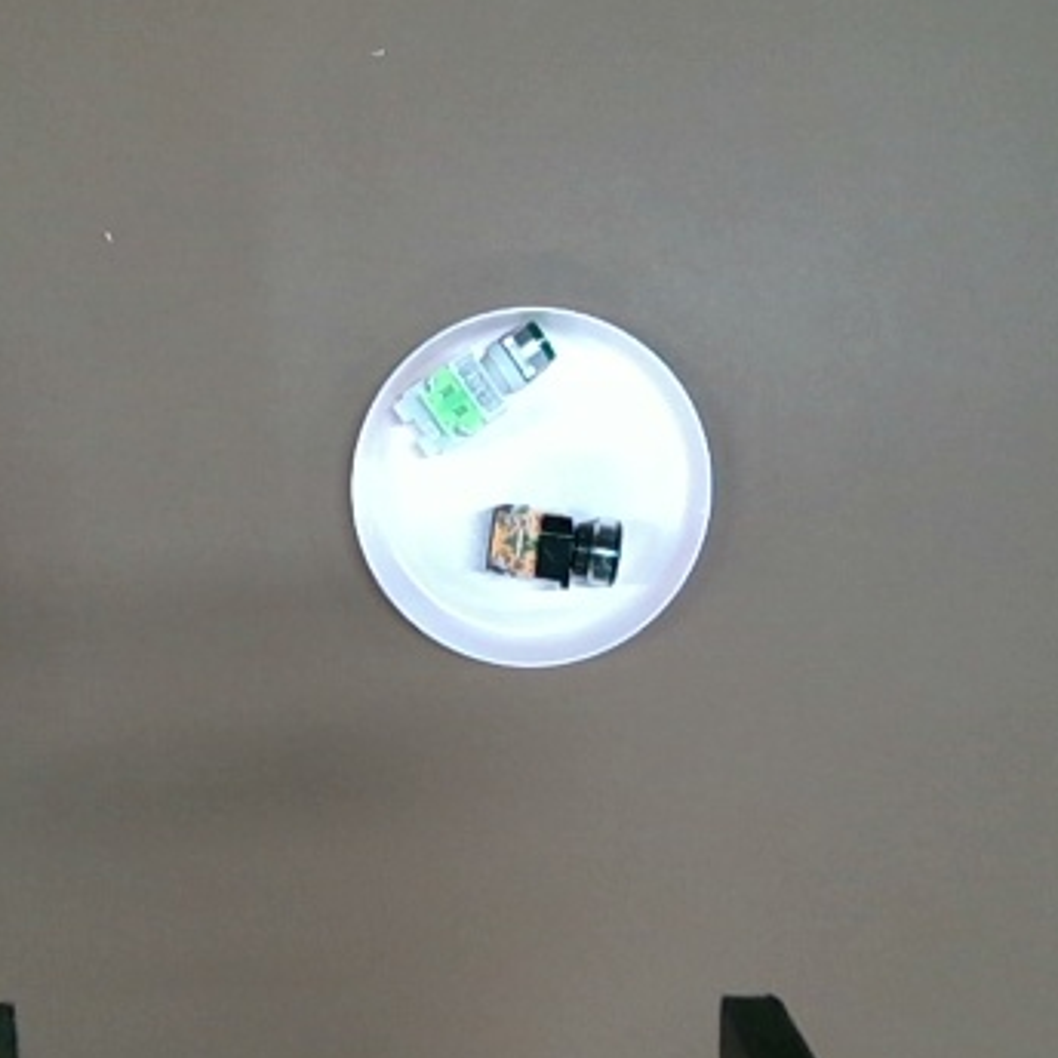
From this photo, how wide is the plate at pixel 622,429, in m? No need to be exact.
0.19 metres.
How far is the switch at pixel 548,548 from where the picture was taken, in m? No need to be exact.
0.61 metres.
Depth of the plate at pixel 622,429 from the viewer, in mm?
619 millimetres.
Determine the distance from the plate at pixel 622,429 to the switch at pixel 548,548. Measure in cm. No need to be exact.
7 centimetres.
